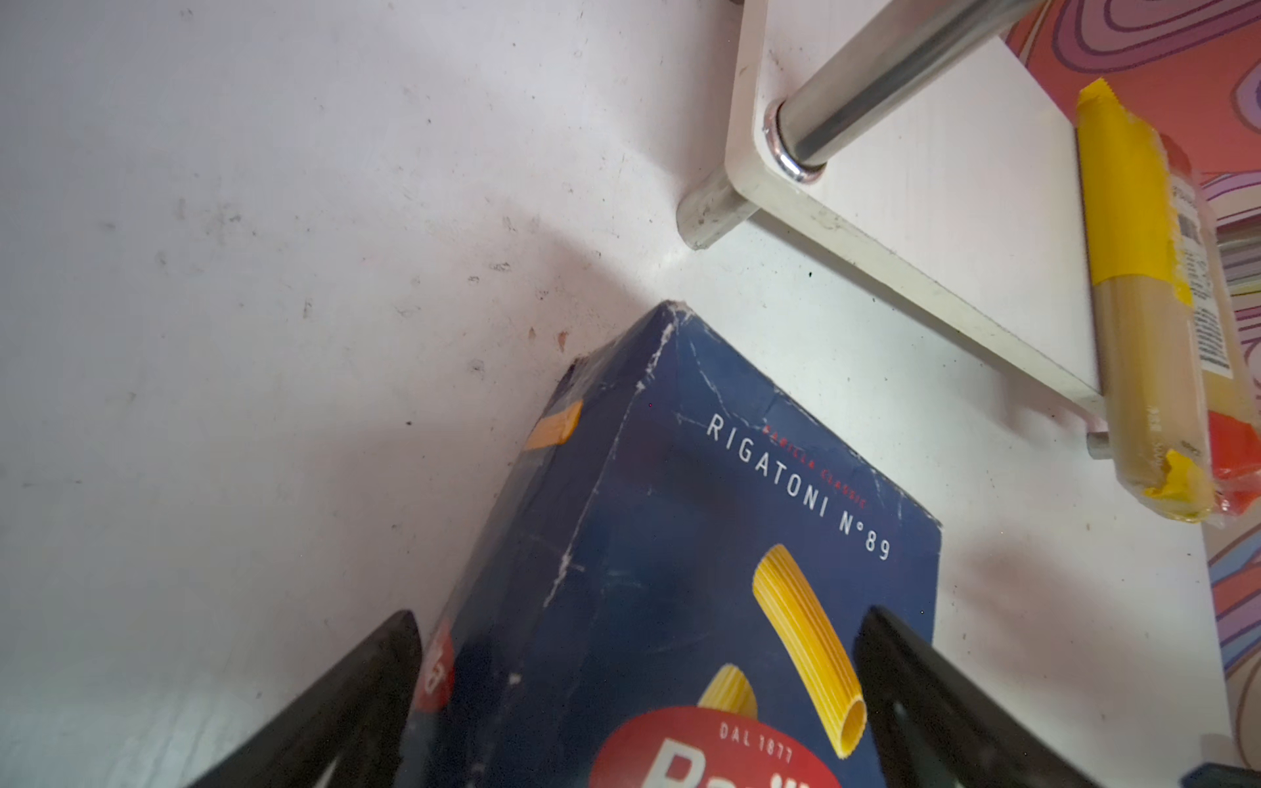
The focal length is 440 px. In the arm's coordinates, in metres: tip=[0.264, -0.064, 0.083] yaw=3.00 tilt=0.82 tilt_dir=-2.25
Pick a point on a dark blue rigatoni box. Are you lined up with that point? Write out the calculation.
Dark blue rigatoni box: pixel (637, 655)
Spot straight below the gripper: (617, 632)
Error right in the image ≈ 0.006 m
Error up in the image ≈ -0.005 m
Image right, in the arm's axes = (cos(yaw), sin(yaw)) = (cos(3.00), sin(3.00)) = (-0.990, 0.141)
Image up, in the arm's axes = (-sin(yaw), cos(yaw)) = (-0.141, -0.990)
Move = error right · image right + error up · image up = 0.006 · (-0.990, 0.141) + (-0.005) · (-0.141, -0.990) = (-0.005, 0.006) m
Target = tip + move = (0.264, -0.064) + (-0.005, 0.006) = (0.259, -0.058) m
Length of the move = √((-0.005)² + 0.006²) = 0.008 m
Lined up (within 0.02 m)? 0.008 < 0.02, so yes
